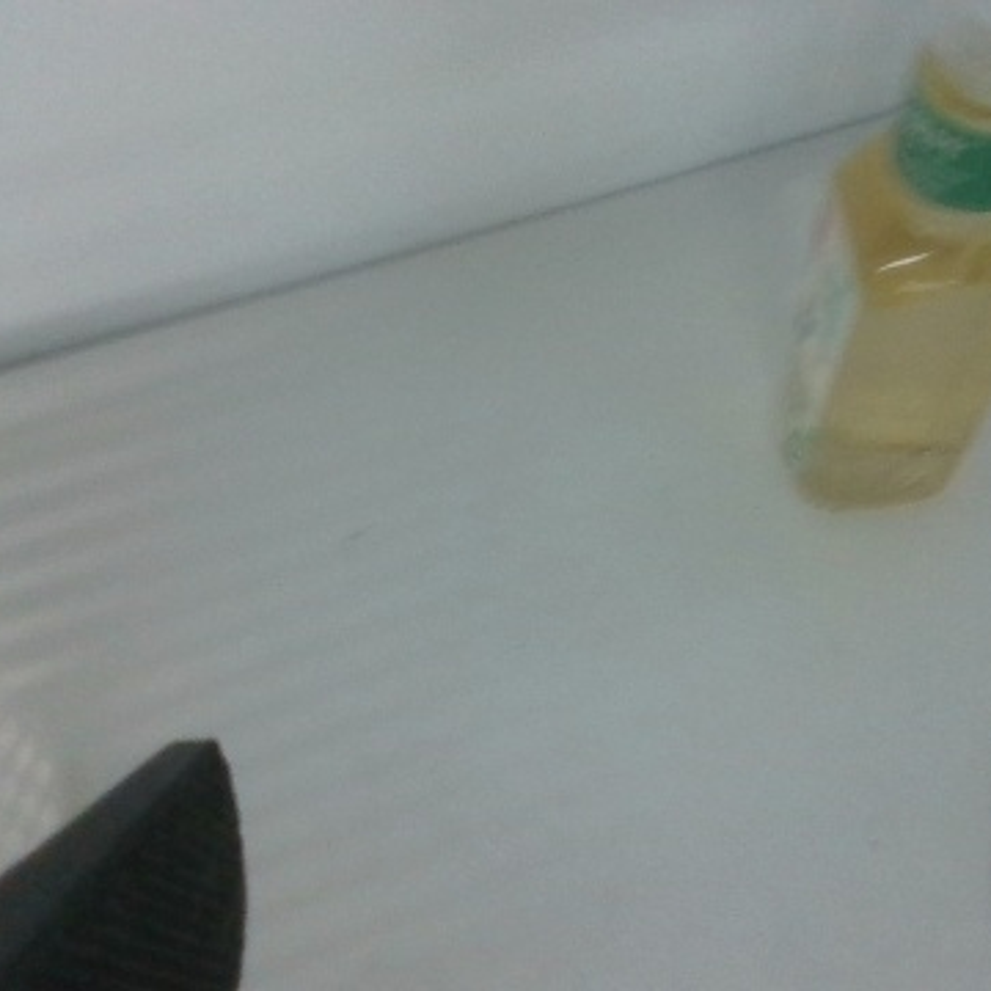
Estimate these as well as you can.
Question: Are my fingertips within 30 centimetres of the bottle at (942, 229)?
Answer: Yes

